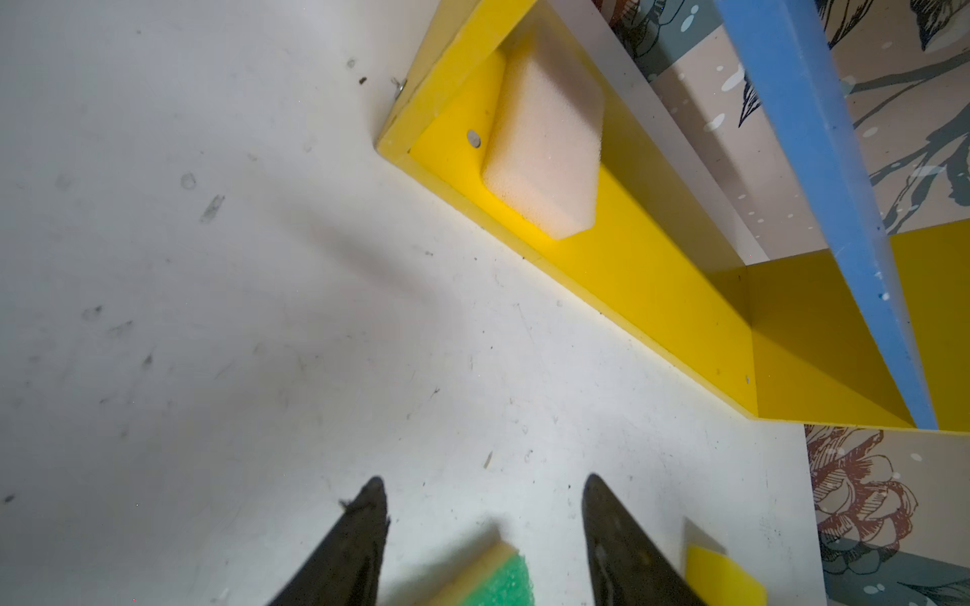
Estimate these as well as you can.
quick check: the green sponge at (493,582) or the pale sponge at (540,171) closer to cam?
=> The green sponge, I think.
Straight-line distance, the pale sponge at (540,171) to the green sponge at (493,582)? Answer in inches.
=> roughly 7.5 in
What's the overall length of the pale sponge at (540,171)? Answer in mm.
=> Somewhere around 113 mm.
